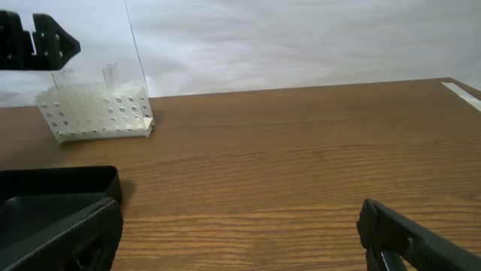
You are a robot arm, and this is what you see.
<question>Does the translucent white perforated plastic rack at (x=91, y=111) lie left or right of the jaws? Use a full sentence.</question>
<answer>The side of the gripper that the translucent white perforated plastic rack is on is the left.</answer>
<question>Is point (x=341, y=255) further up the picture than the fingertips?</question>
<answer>No.</answer>
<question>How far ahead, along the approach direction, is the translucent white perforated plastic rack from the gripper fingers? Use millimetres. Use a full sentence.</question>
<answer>Along where the gripper points, the separation between its tips and the translucent white perforated plastic rack is 336mm.</answer>
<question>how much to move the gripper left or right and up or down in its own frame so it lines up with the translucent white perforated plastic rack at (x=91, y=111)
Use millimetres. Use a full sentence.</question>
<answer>The in-plane displacement from the gripper axis to the translucent white perforated plastic rack at (x=91, y=111) amounts to 276mm to the left and 95mm down.</answer>
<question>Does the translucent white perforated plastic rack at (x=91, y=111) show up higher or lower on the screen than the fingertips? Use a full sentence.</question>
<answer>The translucent white perforated plastic rack at (x=91, y=111) is higher in the image.</answer>
